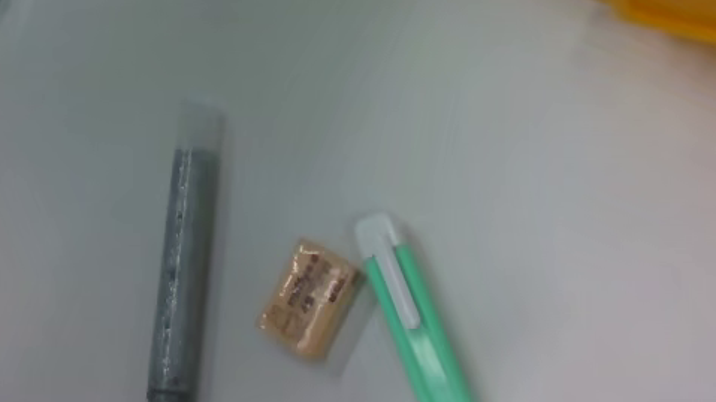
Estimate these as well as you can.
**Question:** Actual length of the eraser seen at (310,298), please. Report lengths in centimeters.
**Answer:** I'd put the eraser seen at (310,298) at 3.3 centimeters.

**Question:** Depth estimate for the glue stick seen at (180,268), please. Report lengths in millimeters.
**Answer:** 304 millimeters.

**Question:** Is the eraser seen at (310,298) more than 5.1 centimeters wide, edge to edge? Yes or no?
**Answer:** No.

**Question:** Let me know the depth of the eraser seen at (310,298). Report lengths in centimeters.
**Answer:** Approximately 28.7 centimeters.

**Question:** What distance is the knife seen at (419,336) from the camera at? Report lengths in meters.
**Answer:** Roughly 0.273 meters.

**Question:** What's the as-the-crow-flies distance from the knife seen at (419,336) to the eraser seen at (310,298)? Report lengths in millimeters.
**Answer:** That's roughly 36 millimeters.

